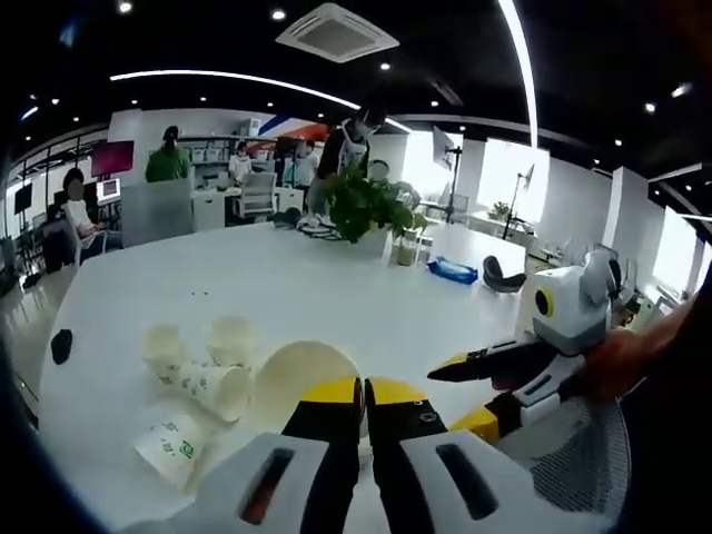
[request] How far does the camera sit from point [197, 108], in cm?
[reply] 296.3 centimetres
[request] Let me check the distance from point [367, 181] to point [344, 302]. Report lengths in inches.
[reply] 17.8 inches
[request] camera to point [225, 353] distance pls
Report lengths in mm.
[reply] 235 millimetres
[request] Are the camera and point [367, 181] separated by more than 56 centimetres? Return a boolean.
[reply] True
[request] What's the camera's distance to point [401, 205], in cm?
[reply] 76.5 centimetres
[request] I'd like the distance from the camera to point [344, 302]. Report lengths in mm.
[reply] 539 millimetres
